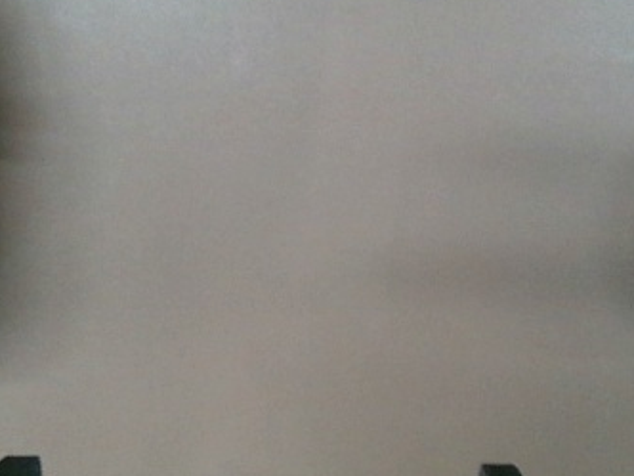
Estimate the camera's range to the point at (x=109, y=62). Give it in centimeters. The camera is separated from the point at (x=109, y=62) by 60.9 centimeters.
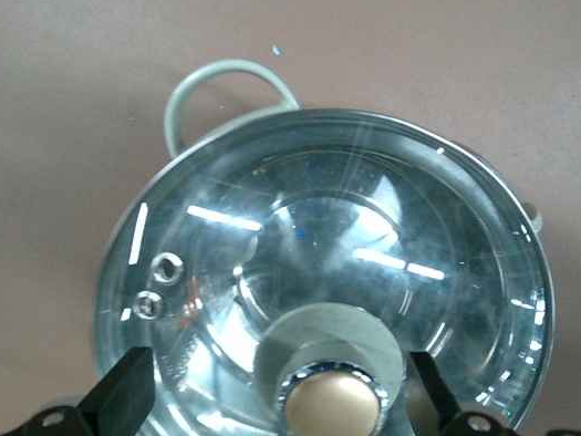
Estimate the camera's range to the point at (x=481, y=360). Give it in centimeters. The camera is separated from the point at (x=481, y=360) by 23.3 centimeters.
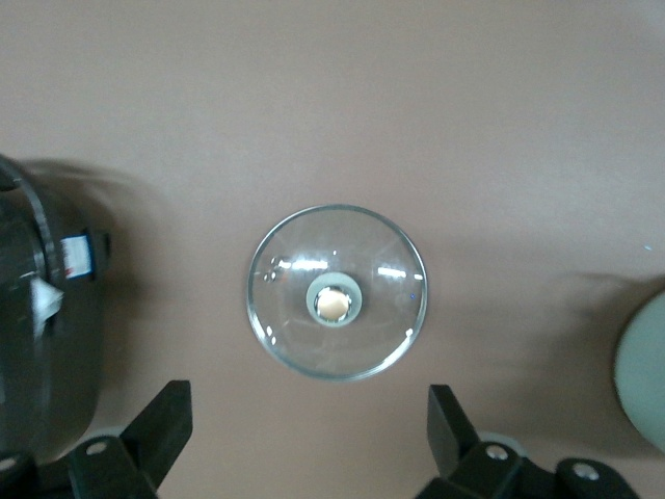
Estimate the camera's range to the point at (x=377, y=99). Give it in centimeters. The camera is separated from the point at (x=377, y=99) by 51.4 centimeters.
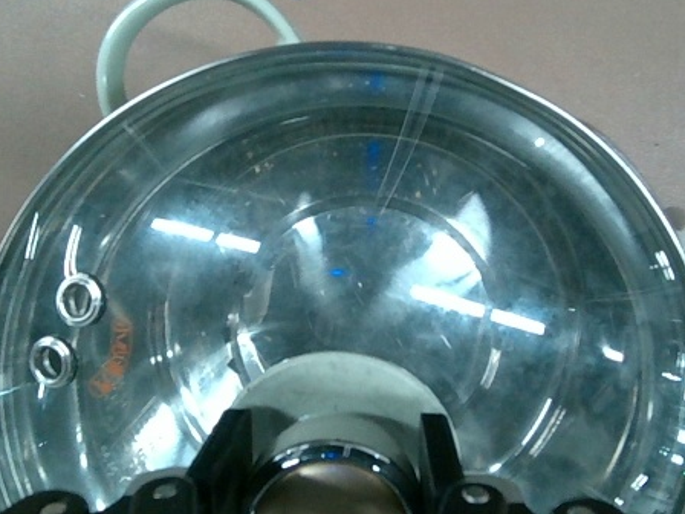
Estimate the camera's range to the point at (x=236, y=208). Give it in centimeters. The camera is separated from the point at (x=236, y=208) by 19.6 centimeters.
